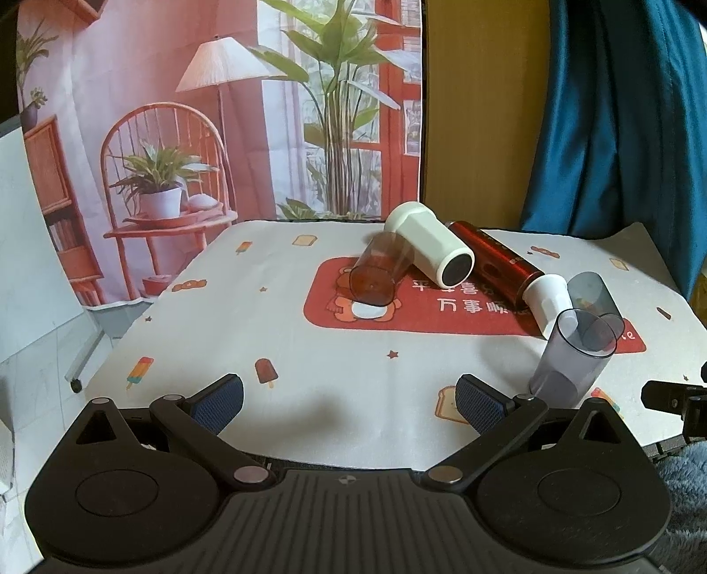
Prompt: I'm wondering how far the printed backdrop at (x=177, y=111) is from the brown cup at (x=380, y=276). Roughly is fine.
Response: 0.69 m

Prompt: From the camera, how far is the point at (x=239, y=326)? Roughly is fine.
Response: 0.41 m

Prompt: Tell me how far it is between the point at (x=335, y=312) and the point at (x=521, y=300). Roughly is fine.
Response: 0.25 m

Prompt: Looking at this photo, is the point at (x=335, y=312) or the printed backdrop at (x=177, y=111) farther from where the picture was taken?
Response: the printed backdrop at (x=177, y=111)

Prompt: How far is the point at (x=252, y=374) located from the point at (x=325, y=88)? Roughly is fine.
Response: 0.66 m

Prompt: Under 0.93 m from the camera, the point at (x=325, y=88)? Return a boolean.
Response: true

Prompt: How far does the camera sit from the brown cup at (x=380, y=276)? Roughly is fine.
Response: 0.40 m

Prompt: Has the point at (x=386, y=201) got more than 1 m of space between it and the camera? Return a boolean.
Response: false

